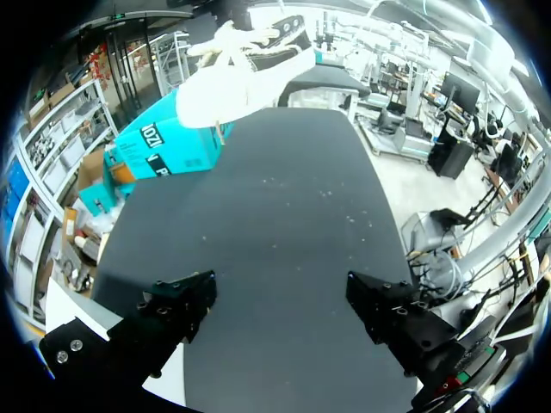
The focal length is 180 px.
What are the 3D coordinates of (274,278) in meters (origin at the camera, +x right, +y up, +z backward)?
(-0.014, -0.100, -0.266)

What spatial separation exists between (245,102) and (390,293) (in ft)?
0.55

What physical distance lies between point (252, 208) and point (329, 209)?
0.482 ft

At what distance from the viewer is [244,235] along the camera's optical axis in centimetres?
31.2

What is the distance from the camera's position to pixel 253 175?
1.318 ft

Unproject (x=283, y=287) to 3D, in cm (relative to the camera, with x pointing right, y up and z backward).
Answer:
(0.0, -11.2, -25.7)

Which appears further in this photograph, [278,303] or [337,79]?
[337,79]

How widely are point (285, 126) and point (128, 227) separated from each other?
21.59 inches

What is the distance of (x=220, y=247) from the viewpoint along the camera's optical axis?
299 mm

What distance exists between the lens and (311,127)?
54.2cm

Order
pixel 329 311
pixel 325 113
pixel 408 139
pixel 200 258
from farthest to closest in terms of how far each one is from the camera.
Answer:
pixel 408 139, pixel 325 113, pixel 200 258, pixel 329 311

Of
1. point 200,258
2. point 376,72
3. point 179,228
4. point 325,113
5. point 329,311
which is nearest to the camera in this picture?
point 329,311

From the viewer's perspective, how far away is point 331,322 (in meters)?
0.22

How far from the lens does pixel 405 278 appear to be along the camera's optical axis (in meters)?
0.25

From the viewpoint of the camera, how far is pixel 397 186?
1424mm

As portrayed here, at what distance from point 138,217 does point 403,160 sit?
7.352ft

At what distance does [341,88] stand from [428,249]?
3.876ft

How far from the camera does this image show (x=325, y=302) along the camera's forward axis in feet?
0.79

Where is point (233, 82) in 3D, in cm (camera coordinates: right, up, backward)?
(-4.2, 11.0, -12.0)

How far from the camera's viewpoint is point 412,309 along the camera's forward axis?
0.06 meters

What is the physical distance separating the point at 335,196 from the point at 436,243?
0.86m

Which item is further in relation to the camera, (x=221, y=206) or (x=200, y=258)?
(x=221, y=206)

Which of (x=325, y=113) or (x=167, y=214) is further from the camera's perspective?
(x=325, y=113)
